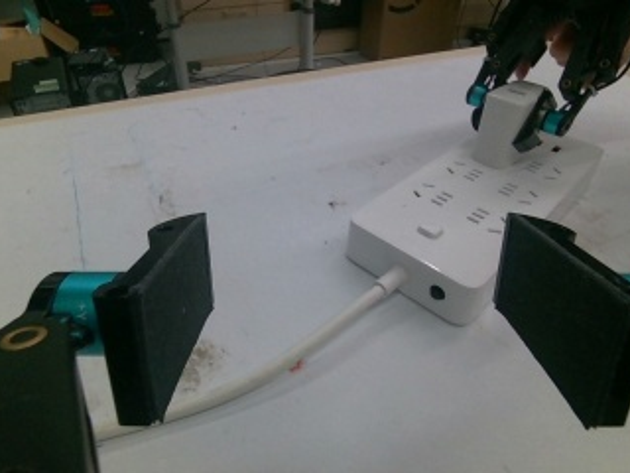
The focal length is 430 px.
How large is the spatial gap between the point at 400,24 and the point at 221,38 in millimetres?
1243

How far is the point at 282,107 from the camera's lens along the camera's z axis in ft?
1.475

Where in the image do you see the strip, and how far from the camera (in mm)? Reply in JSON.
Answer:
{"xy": [461, 223], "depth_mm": 250}

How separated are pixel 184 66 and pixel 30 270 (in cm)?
169.5

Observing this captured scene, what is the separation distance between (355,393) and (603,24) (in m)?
0.278

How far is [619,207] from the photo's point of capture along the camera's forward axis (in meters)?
0.318

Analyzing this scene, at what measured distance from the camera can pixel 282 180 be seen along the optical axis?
33.8 centimetres

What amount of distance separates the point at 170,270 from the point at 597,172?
0.390m

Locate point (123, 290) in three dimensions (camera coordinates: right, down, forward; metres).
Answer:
(-0.032, 0.009, 0.070)

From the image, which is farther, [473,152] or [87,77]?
[87,77]

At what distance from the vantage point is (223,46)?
72.98 inches

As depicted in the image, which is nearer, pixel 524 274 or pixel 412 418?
pixel 524 274

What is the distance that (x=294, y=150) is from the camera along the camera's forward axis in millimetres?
376

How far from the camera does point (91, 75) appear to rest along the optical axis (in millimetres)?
1505

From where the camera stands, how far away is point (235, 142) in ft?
1.265

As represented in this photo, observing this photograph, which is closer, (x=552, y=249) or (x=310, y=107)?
(x=552, y=249)

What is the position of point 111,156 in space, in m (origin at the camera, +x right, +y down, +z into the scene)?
(-0.174, -0.068, 0.363)

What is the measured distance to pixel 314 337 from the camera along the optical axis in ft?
0.687
